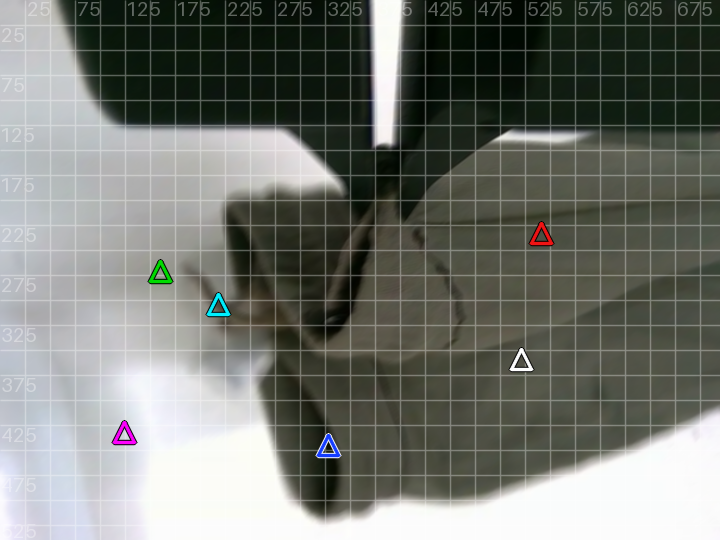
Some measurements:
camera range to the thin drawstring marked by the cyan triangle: 0.247m
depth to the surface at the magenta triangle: 0.225m
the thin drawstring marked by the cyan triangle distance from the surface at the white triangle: 0.185m
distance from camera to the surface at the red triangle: 0.198m
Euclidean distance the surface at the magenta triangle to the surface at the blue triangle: 0.101m
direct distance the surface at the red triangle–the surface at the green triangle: 0.197m
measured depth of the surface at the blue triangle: 0.245m
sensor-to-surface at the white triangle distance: 0.289m
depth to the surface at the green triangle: 0.254m
